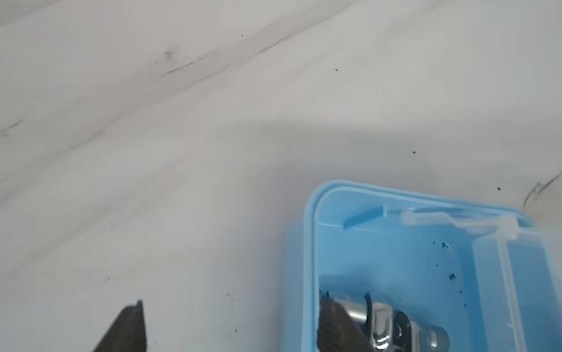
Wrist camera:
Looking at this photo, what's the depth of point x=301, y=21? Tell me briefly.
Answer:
Roughly 34.9 centimeters from the viewpoint.
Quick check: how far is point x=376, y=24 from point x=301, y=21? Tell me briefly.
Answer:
7.8 centimeters
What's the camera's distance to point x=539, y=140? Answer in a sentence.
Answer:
The camera is 39.1 centimeters from point x=539, y=140.
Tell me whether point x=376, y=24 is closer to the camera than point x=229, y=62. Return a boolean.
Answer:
False
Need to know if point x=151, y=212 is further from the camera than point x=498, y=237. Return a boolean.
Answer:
True
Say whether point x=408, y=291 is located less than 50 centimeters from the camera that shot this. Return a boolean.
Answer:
True
